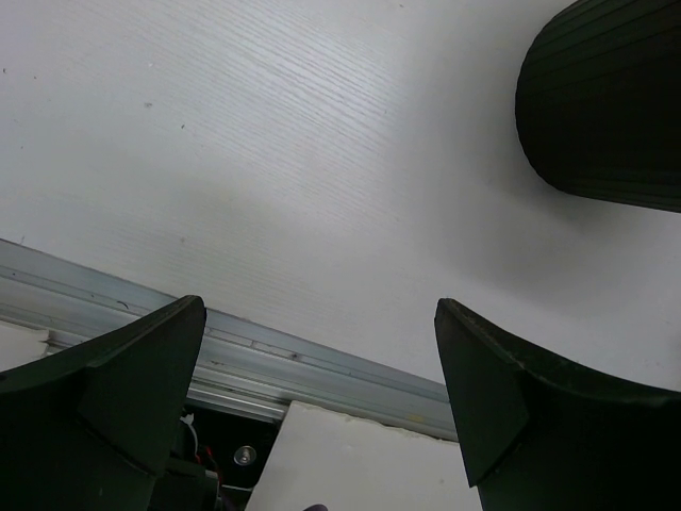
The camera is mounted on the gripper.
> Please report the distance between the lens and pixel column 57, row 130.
30 centimeters
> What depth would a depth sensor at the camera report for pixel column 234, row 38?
31 centimeters
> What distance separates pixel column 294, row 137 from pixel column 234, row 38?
8 centimeters
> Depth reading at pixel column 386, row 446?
42 centimeters
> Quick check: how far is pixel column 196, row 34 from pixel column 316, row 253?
19 centimeters
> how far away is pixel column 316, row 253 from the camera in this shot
36 centimeters
